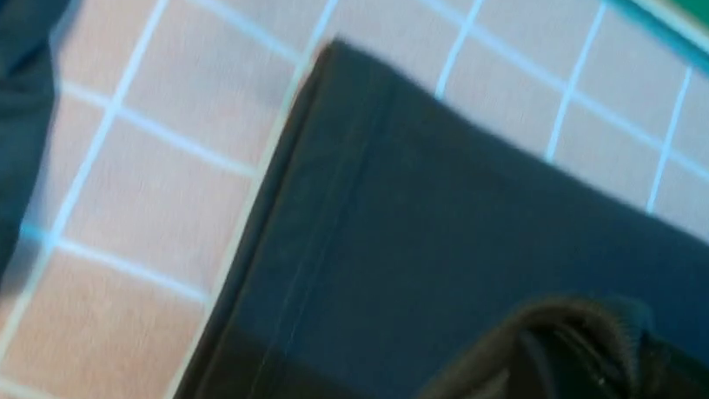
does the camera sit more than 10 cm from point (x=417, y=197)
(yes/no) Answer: Yes
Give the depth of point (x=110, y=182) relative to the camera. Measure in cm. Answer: ~21.0 cm
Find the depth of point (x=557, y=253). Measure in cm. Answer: ~27.3 cm
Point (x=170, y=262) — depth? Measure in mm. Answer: ~216 mm
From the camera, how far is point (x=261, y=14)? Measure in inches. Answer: ~9.2 in
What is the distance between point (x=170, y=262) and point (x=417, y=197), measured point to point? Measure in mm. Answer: ~81 mm
